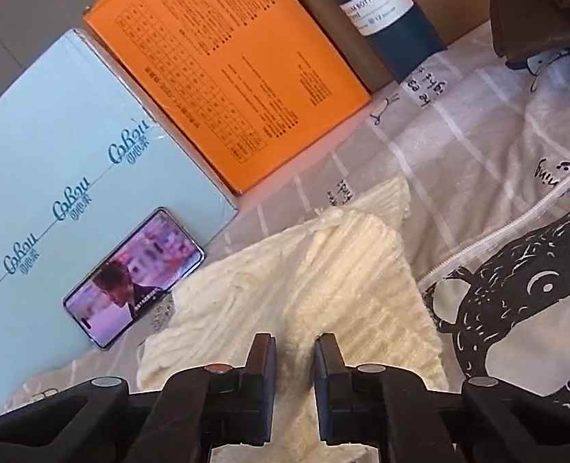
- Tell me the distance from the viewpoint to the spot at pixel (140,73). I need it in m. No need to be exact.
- Around 0.55 meters.
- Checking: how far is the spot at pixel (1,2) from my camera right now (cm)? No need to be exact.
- Close to 324 centimeters.
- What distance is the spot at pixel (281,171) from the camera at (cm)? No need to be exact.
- The spot at pixel (281,171) sits about 59 centimeters away.
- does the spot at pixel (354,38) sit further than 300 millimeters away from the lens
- Yep.
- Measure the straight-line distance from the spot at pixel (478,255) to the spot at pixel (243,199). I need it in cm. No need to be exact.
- About 39 centimeters.
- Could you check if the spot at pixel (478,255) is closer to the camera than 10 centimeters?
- Nope.
